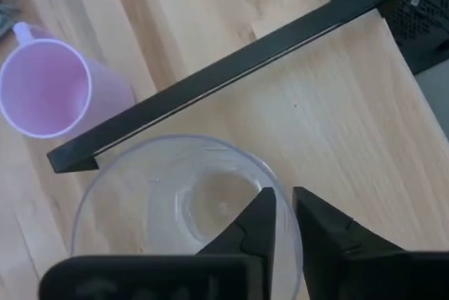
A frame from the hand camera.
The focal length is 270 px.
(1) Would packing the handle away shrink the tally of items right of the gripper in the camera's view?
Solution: no
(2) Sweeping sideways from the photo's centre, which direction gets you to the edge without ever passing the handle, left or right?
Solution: right
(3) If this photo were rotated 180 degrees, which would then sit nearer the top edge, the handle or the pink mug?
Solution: the pink mug
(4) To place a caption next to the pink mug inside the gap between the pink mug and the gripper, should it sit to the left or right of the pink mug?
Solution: right
